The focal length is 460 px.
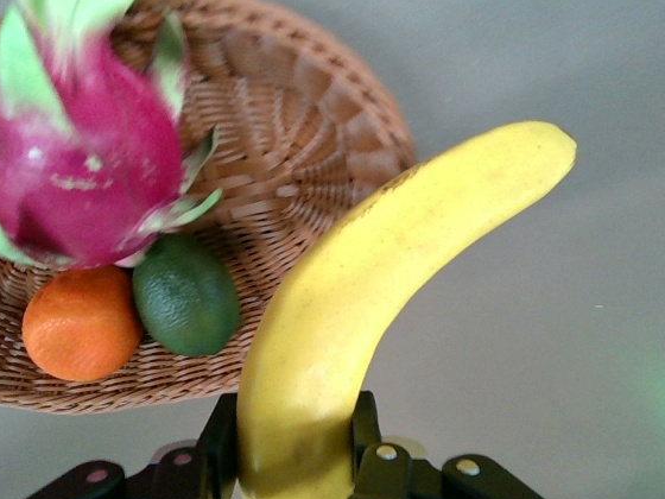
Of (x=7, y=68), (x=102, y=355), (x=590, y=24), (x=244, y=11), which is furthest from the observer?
(x=590, y=24)

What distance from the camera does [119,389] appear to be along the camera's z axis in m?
0.31

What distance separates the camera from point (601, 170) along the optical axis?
35.3 centimetres

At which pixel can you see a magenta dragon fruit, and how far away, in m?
(73, 174), 0.190 m

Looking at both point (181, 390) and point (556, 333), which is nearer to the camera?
point (181, 390)

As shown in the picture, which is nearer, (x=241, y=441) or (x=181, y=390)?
(x=241, y=441)

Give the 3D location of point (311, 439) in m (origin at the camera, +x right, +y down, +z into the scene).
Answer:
(-0.006, 0.053, 0.128)

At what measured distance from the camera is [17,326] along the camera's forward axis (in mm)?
326

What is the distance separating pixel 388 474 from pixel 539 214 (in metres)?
0.31

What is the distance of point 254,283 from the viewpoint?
34.0cm

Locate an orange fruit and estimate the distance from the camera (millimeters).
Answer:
(80, 322), 264 millimeters

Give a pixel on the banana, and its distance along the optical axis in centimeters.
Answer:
(382, 305), 13.9 centimeters

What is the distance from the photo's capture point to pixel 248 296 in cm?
34.2

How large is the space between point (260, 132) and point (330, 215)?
7.3cm

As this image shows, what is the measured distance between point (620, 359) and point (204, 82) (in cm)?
43.6

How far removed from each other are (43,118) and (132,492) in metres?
0.14

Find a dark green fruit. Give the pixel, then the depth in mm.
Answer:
(188,298), 269 mm

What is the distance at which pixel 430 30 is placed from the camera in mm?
299

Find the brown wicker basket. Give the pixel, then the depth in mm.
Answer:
(299, 115), 292 mm

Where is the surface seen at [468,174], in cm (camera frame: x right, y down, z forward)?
(4.5, -2.5, 15.4)

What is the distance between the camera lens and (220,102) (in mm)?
285

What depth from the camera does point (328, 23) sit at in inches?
11.39
